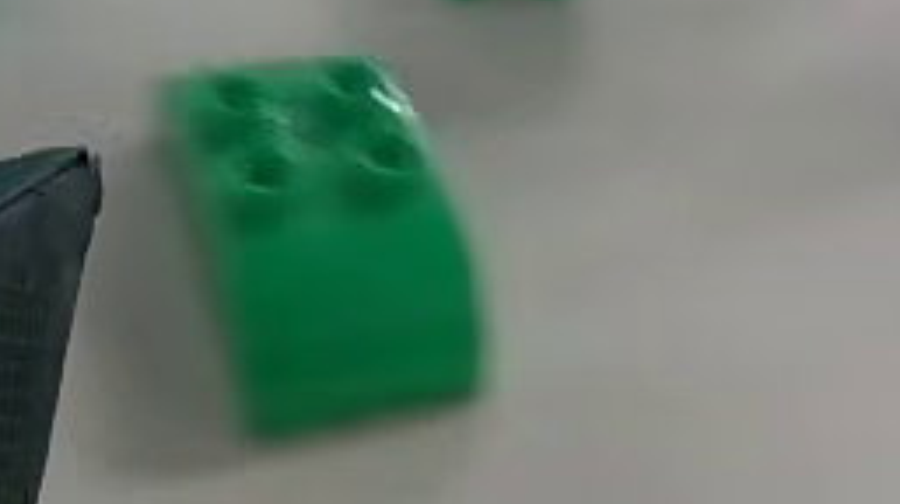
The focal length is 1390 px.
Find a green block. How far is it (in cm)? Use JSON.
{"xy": [334, 236], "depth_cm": 15.8}
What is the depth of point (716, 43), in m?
0.232
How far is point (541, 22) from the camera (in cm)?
23.1
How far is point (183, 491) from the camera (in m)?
0.150
